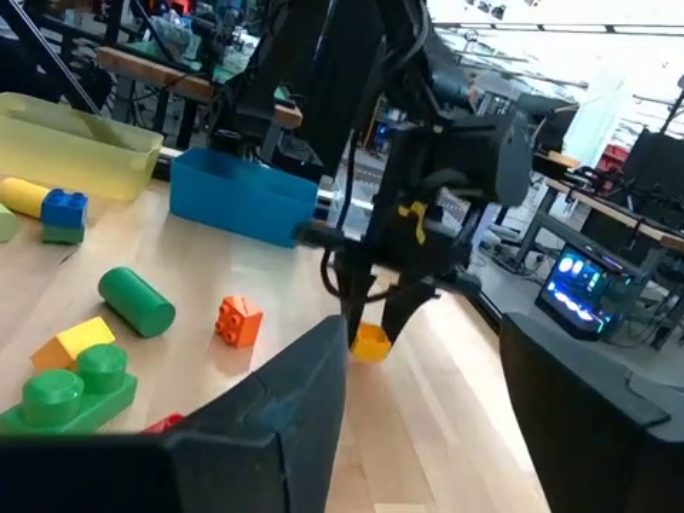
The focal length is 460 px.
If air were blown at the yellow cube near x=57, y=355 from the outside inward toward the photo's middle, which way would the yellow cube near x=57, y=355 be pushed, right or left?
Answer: right
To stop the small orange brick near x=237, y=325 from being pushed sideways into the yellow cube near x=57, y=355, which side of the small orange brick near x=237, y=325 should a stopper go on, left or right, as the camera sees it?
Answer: left
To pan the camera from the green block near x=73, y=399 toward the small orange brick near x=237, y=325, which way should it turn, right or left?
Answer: right
